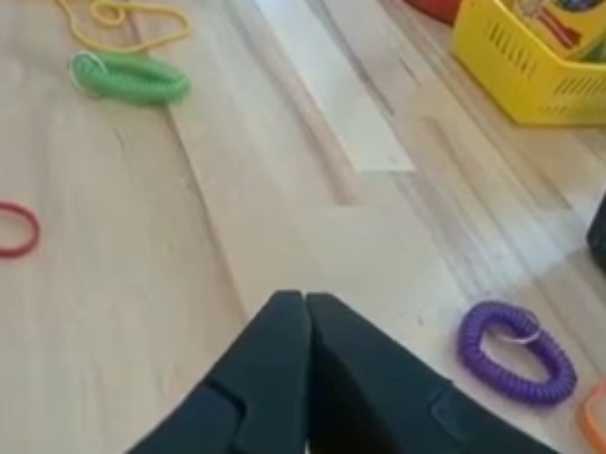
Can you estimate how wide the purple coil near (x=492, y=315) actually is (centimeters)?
5.1 centimeters
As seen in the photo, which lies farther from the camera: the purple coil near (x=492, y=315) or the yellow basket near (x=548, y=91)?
The yellow basket
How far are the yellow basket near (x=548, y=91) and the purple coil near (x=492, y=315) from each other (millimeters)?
191 millimeters
